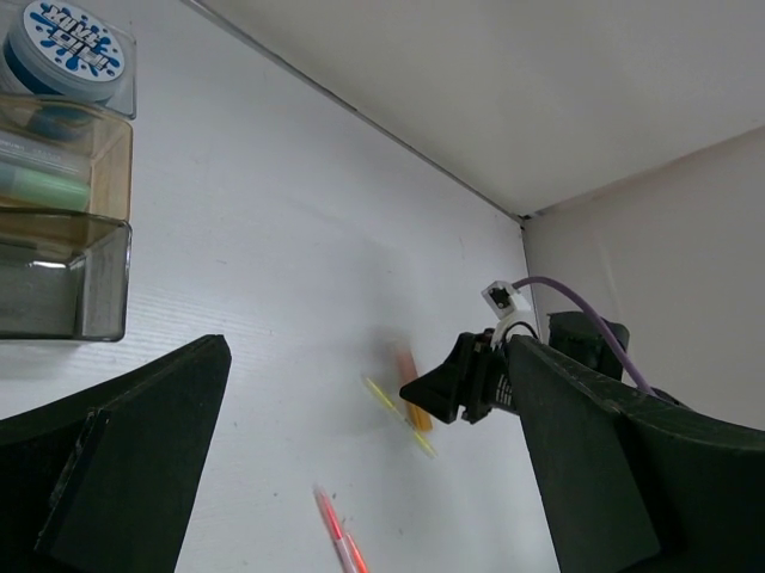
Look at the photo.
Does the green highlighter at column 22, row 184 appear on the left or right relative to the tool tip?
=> The green highlighter at column 22, row 184? left.
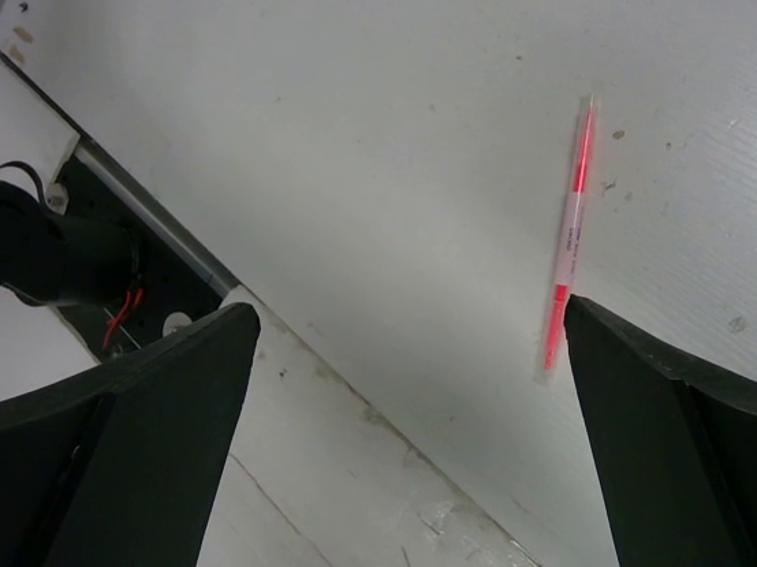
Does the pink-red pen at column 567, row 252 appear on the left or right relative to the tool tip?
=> The pink-red pen at column 567, row 252? right.
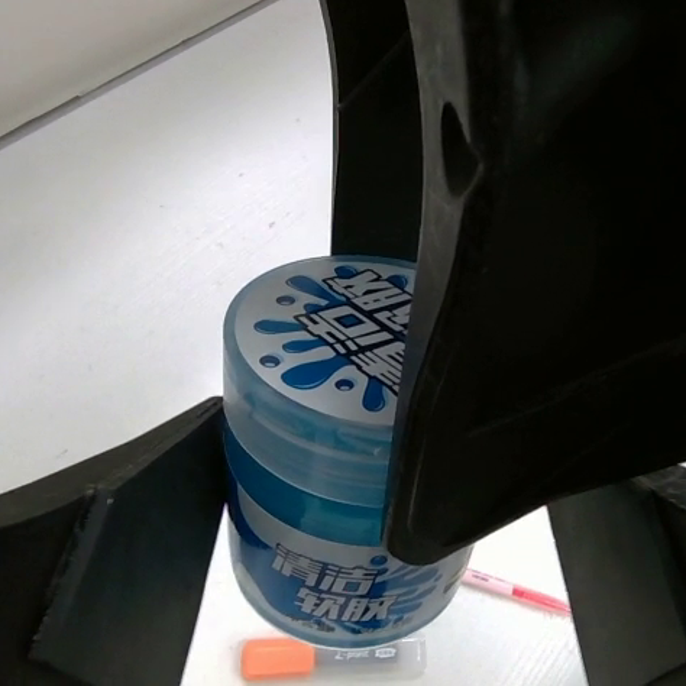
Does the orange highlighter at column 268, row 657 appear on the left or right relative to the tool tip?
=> The orange highlighter at column 268, row 657? left.
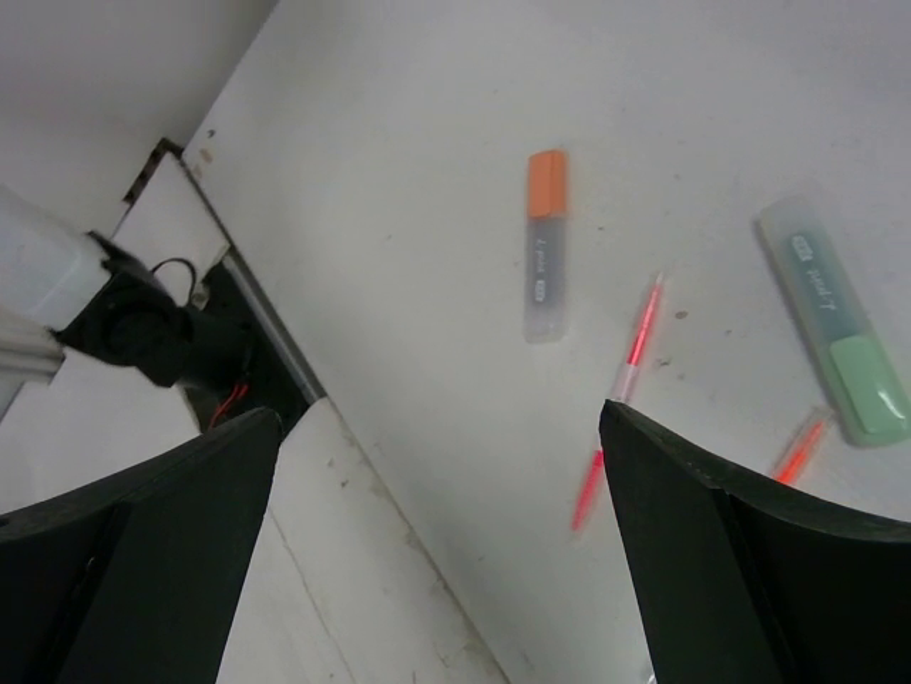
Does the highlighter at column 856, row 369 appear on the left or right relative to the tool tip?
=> The highlighter at column 856, row 369? right.
